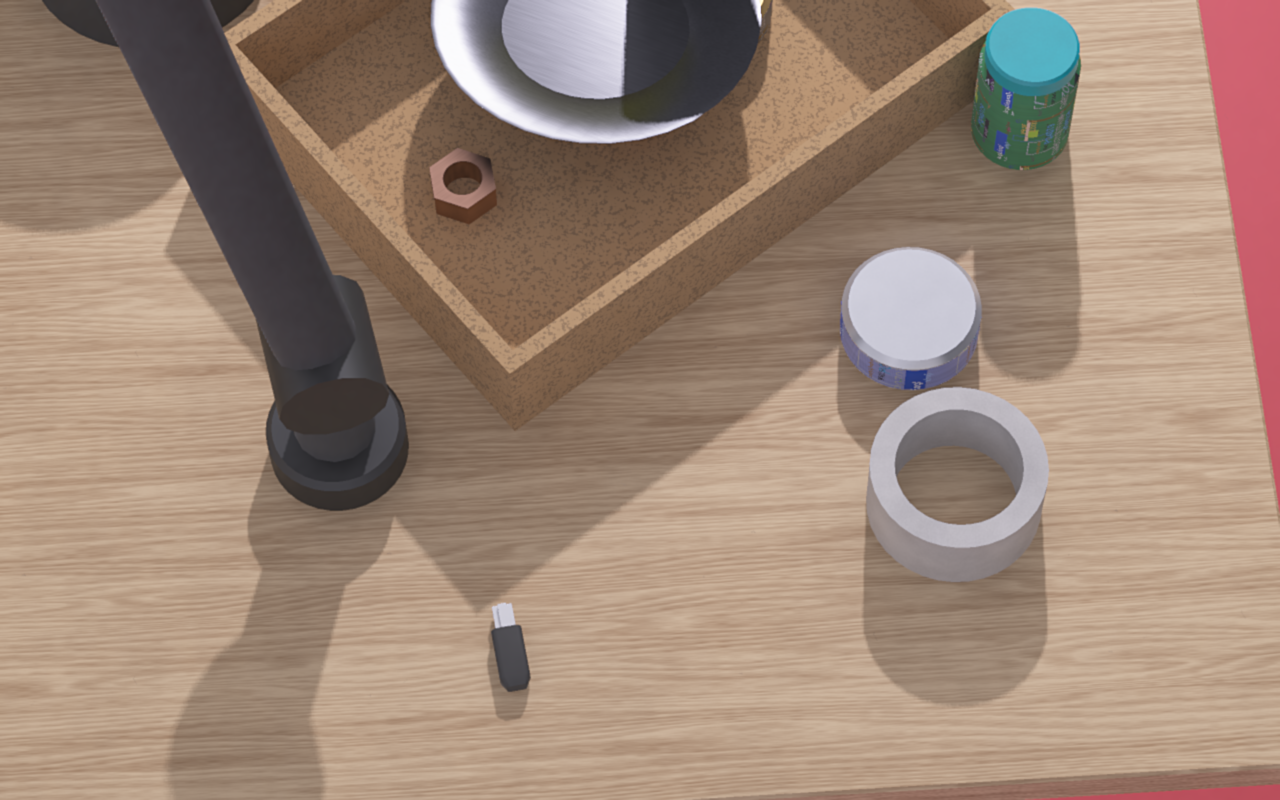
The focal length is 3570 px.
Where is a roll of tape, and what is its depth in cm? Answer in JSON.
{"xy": [975, 431], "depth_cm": 213.3}
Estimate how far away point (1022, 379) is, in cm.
217.6
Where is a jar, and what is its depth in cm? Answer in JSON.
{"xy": [1026, 89], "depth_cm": 215.9}
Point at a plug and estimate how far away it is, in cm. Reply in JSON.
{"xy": [509, 649], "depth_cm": 208.3}
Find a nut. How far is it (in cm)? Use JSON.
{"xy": [463, 169], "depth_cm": 223.3}
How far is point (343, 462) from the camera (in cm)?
211.5
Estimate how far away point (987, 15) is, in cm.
220.8
